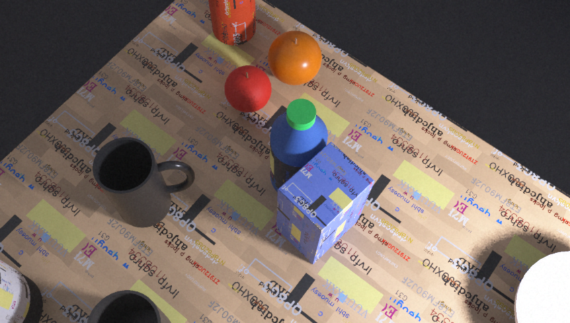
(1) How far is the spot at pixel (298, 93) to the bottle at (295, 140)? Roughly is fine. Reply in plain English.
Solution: approx 0.20 m
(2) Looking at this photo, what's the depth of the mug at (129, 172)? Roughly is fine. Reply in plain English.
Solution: Somewhere near 0.72 m.
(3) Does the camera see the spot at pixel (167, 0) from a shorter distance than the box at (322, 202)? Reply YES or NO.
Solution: NO.
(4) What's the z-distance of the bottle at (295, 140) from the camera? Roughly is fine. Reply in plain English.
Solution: Approximately 0.62 m.
